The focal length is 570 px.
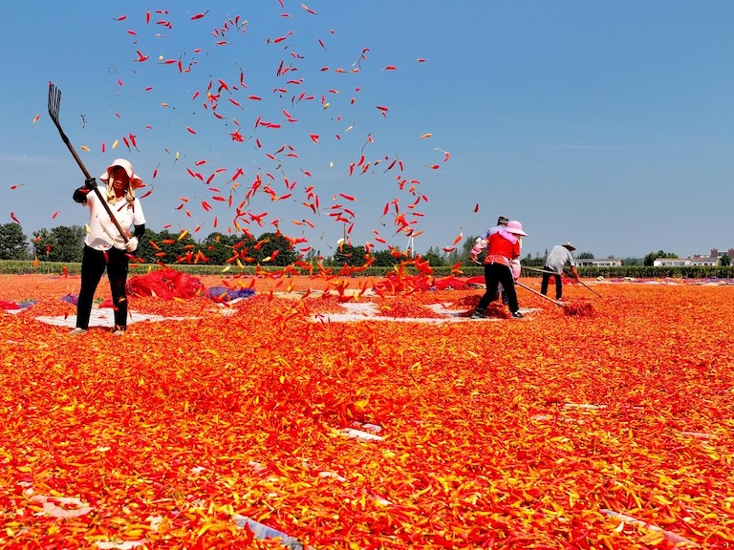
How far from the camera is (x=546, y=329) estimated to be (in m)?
7.43

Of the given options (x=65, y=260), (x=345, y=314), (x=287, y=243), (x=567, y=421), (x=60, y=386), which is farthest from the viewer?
(x=65, y=260)

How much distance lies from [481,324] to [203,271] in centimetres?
2850

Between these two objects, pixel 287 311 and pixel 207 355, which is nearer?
pixel 207 355

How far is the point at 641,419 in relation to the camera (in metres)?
3.53

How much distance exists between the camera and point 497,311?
9666 millimetres

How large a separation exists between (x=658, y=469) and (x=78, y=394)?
141 inches

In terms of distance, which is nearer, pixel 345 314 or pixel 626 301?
pixel 345 314

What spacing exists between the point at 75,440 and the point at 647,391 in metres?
3.83

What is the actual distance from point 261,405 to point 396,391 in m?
0.97

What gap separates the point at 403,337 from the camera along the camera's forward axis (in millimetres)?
6513

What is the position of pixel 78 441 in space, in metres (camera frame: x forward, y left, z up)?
(3.00, 1.51, -0.88)

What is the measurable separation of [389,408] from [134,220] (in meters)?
4.37

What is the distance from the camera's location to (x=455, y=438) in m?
3.07

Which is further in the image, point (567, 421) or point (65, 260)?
point (65, 260)

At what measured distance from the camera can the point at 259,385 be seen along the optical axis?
3.95 m

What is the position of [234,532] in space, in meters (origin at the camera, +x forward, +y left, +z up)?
(2.06, 0.48, -0.93)

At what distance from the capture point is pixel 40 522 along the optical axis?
216cm

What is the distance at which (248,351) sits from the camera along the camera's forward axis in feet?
16.9

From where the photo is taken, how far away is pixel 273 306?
30.6 ft

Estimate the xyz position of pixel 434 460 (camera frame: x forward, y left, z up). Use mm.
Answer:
(2752, -328, -904)

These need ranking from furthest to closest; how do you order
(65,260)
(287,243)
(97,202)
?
(65,260) → (287,243) → (97,202)

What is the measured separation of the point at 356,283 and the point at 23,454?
19.8 metres
